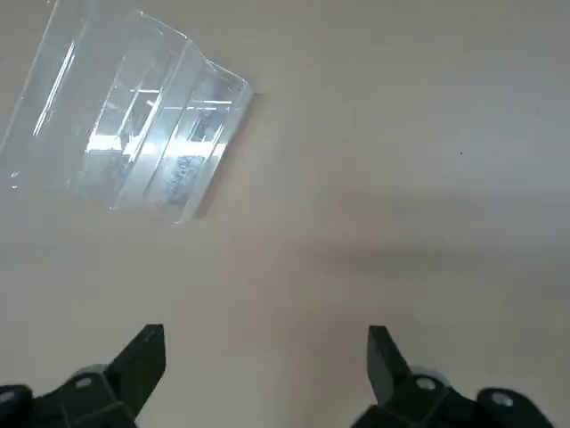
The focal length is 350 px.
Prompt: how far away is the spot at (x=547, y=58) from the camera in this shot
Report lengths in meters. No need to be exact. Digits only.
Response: 0.52

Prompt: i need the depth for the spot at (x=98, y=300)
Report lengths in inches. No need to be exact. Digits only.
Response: 23

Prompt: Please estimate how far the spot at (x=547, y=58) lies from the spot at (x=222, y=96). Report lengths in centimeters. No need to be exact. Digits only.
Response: 50

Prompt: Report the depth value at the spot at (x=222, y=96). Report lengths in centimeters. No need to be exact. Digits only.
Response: 54

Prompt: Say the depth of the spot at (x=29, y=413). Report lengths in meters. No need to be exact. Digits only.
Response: 0.09

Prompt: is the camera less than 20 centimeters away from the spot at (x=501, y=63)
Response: no

